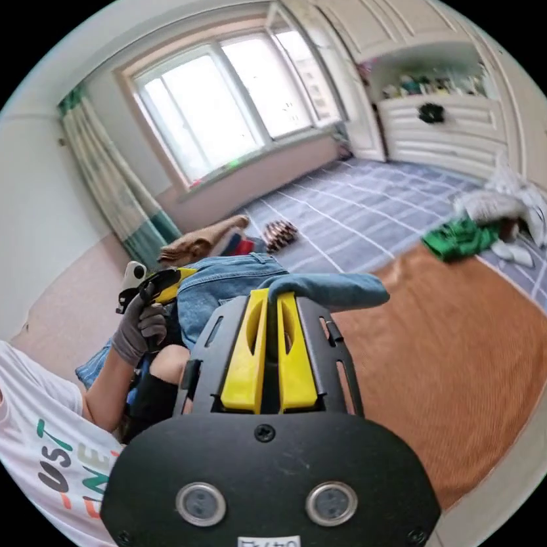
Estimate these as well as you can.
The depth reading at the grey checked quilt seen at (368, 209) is 0.831m.
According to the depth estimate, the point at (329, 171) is 1.565m from the camera.
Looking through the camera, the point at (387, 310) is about 0.410m away.
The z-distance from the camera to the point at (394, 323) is 0.377m.
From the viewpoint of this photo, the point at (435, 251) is 0.461m away.
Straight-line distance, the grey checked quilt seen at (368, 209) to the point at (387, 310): 0.619m.
